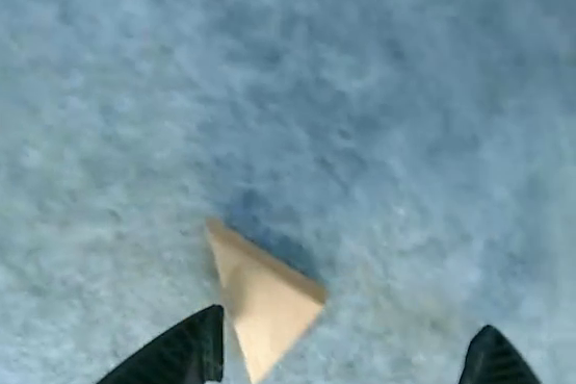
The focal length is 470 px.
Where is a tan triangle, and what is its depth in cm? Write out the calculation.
Location: (275, 303)
Edge pixels: (225, 304), (305, 277)
Apparent size = √((305 - 225)² + (304 - 277)²) = 84 px
Physical size ≈ 2.3 cm
Distance = focal length × physical size / apparent size = 470 × 2.3 / 84 = 12.9 cm
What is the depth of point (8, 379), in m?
0.160
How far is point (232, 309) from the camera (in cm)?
12.6
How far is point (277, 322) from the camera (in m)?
0.126
